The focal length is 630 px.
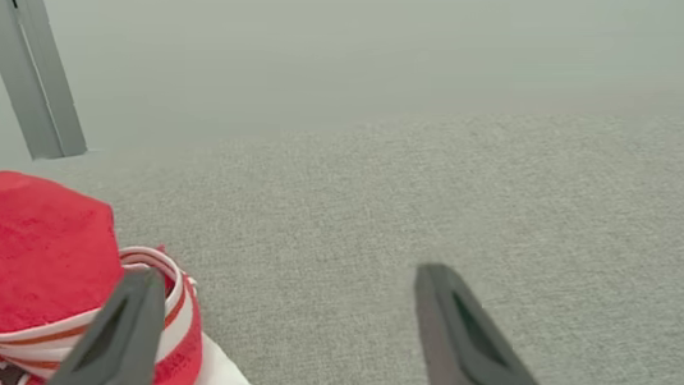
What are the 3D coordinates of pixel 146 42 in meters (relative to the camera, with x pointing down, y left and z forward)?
(-0.171, 0.223, 0.713)

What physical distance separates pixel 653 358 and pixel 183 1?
601mm

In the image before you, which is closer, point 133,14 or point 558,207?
point 558,207

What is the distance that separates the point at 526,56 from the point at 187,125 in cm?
41.3

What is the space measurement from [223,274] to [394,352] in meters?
0.094

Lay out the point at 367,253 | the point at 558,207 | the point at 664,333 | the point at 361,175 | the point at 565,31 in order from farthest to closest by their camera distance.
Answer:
the point at 565,31 > the point at 361,175 > the point at 558,207 > the point at 367,253 > the point at 664,333

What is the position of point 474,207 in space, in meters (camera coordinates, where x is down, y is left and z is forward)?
(0.009, -0.070, 0.347)

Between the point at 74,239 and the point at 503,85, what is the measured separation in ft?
2.155

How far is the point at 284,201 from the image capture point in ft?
1.185

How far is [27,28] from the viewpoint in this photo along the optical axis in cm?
68.7

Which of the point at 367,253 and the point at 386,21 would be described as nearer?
the point at 367,253

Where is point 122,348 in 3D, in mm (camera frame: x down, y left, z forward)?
(22, 31, 84)

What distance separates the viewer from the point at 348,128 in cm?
47.1

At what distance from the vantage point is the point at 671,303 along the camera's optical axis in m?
0.280

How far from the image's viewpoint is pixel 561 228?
330mm

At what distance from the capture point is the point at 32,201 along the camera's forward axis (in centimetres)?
23.6

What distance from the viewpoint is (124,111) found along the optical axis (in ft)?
2.454

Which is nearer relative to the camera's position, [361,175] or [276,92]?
[361,175]

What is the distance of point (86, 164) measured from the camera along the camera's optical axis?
1.444 ft

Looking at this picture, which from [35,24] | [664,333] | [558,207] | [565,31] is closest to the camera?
[664,333]

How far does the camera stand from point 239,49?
0.733 meters

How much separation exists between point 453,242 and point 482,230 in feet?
0.061

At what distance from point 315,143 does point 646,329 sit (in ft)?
0.794
